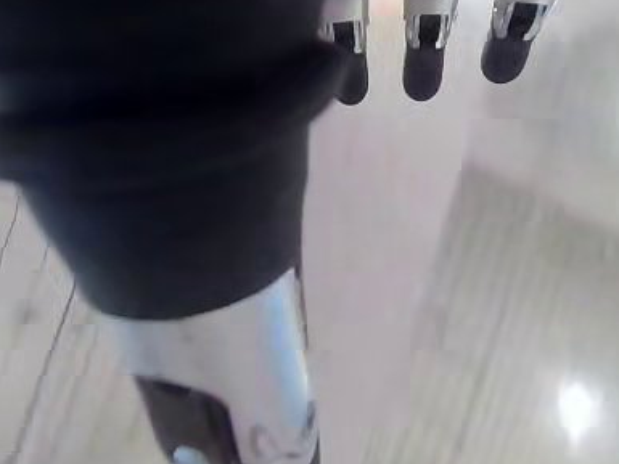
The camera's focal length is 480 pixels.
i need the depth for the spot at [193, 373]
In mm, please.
78mm
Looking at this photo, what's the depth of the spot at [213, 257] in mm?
69mm
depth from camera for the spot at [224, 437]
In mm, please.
84mm
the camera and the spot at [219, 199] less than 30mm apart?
no
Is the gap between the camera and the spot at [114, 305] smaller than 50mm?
no
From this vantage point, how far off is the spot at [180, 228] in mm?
65mm
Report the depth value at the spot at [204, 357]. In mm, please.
77mm
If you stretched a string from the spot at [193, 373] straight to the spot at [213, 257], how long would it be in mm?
21mm
